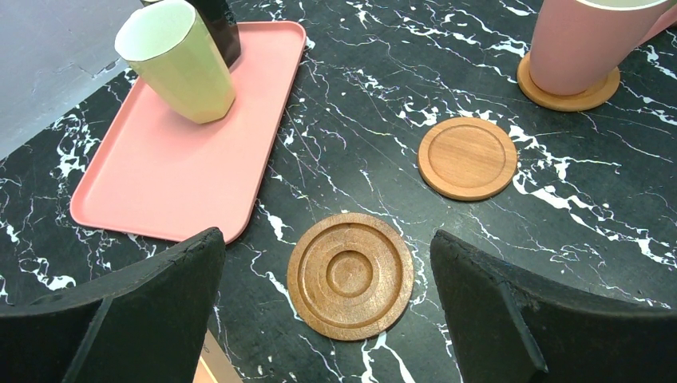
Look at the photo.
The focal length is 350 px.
**Question:** With axes x right, y down, z forward, give the vector in inches that goes from the camera to the yellow-green cup.
**Answer:** (-5.9, -5.3, 12.2)

